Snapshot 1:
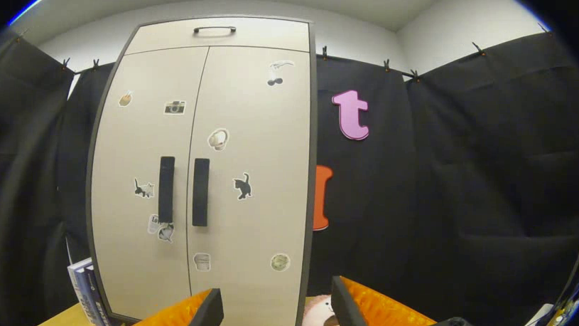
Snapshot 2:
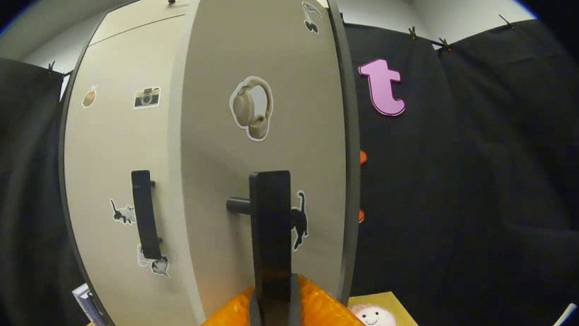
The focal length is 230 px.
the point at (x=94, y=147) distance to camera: 16 cm
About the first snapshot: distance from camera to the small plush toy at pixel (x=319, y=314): 62 cm
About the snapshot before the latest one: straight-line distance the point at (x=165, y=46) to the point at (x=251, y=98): 33 cm
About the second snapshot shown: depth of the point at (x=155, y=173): 16 cm
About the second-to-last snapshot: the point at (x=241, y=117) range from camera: 50 cm
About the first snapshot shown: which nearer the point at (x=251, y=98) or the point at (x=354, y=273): the point at (x=251, y=98)
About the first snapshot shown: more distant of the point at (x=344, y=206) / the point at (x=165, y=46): the point at (x=344, y=206)
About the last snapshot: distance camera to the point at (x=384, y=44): 27 cm
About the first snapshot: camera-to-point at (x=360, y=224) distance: 102 cm
